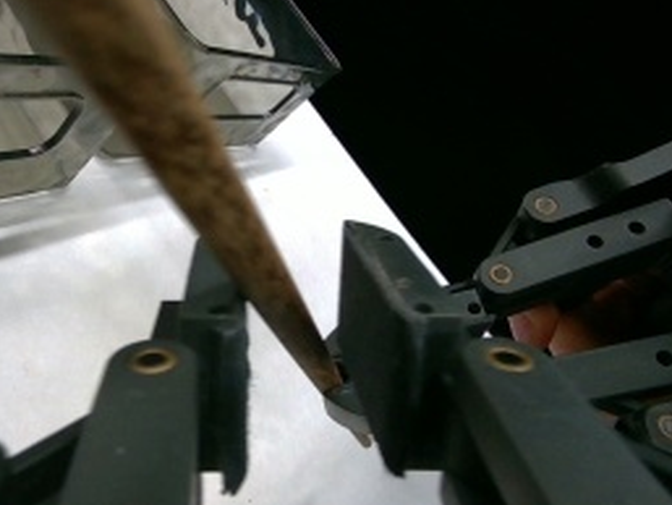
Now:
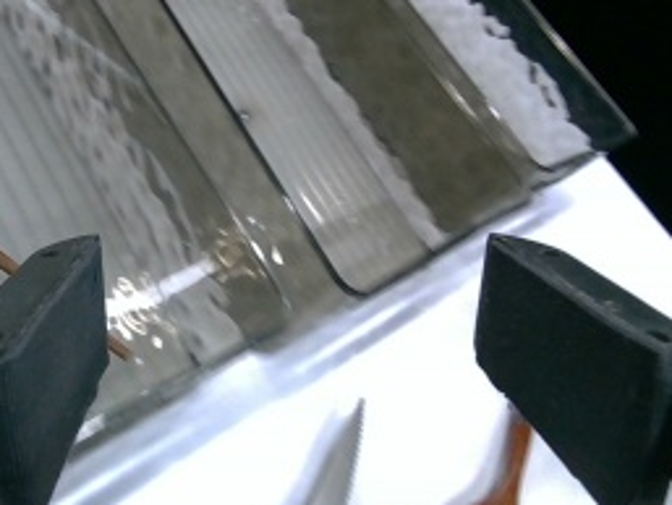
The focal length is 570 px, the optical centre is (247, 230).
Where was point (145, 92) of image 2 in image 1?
out of view
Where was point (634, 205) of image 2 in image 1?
[359, 180]
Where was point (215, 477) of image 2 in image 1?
out of view
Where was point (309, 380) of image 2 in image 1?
out of view
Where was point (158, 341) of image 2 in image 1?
out of view
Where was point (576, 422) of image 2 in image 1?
on the gripper
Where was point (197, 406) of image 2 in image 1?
out of view
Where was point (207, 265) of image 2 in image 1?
out of view
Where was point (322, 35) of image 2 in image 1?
out of view
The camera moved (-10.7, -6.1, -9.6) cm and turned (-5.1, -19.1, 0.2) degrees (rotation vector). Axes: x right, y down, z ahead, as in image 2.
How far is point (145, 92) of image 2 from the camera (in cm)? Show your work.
Match in image 1: out of view, so can't triangulate
Depth ≈ 21.8 cm
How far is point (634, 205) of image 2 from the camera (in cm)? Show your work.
Match in image 1: (359, 180)
Lens distortion: small
Without the rotation = (359, 180) rotated by (5.1, 19.1, -0.2) degrees = (582, 117)
Disparity in y = 117 − 205 = -88 px
Pixels from centre = 117 − 230 = -113 px
Depth = (focal length × move down − pixels from centre × move ahead) ÷ disparity = (570 × (-6.1) − (-113) × (-9.6)) ÷ (-88) = (-3477 − 1084.8) ÷ (-88) = -4561.8 ÷ (-88) = 51.8 cm
